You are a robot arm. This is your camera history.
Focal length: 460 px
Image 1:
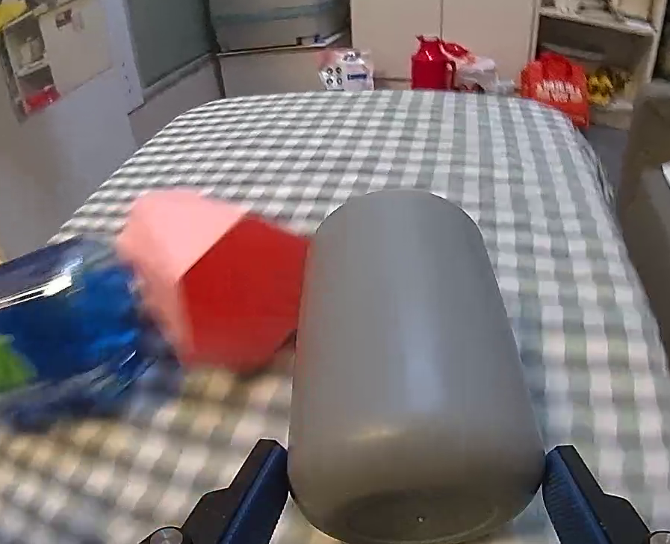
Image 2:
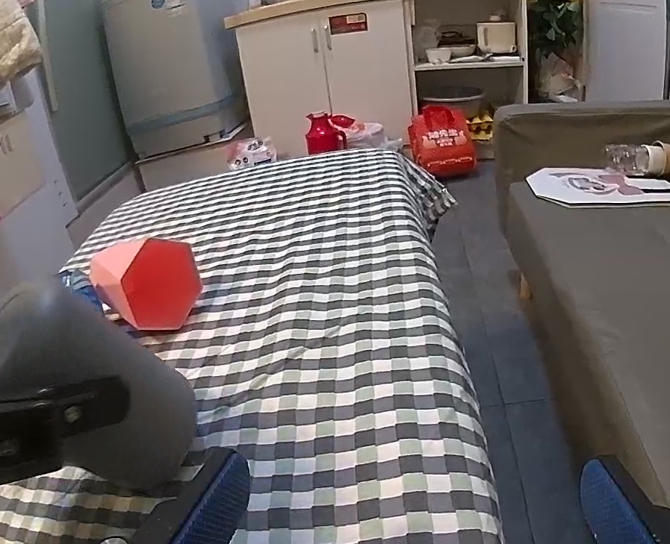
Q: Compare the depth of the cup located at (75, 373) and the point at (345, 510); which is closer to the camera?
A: Going with the cup located at (75, 373).
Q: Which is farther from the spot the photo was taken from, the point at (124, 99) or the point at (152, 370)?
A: the point at (124, 99)
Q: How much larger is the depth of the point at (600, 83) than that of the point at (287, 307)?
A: 1344mm.
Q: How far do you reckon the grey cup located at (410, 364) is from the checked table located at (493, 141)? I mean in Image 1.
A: It's about 286mm.
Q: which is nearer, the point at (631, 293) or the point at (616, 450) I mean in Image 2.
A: That would be the point at (616, 450).
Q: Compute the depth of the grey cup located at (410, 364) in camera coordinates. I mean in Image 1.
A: Estimated at 103mm.
